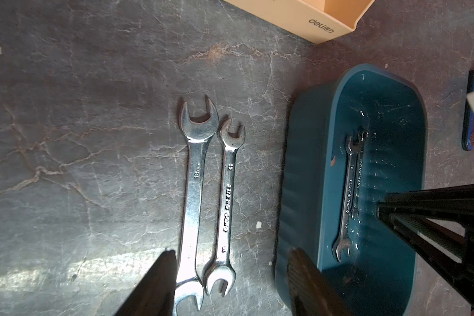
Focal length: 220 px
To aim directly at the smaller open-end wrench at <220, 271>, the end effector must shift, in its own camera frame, down.
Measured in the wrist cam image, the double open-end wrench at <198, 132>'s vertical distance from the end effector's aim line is 0.3 cm up.
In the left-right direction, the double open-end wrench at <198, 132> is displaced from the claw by 2.9 cm left.
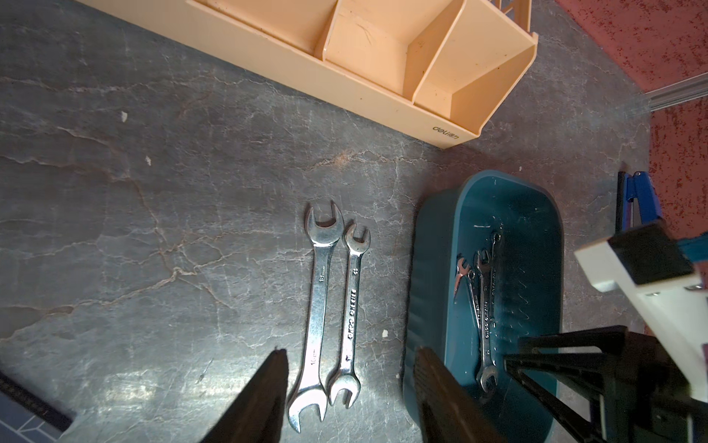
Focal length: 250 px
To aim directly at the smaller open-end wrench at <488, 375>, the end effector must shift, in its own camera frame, down.
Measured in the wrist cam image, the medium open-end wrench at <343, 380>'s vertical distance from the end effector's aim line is 12.9 cm down.
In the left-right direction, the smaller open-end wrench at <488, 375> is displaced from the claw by 15.9 cm right.
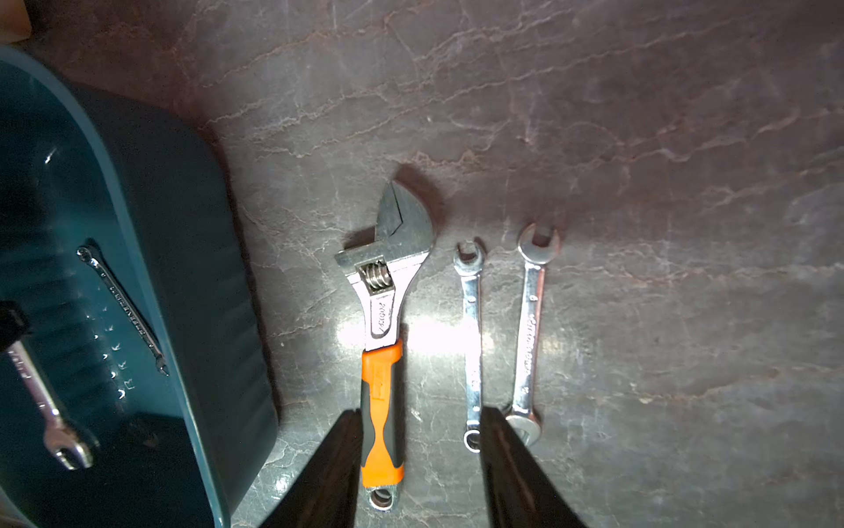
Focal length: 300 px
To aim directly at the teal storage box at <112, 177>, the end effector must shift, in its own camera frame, up.
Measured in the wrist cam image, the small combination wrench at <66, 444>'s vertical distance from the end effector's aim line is 10.9 cm down.
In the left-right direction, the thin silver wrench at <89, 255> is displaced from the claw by 22.5 cm left.
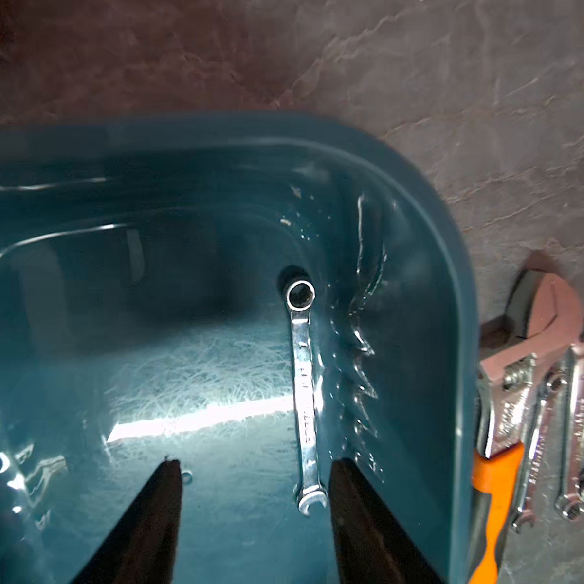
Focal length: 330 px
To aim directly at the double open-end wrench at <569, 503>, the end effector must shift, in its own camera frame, down.
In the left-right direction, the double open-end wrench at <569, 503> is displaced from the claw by 19.3 cm right.
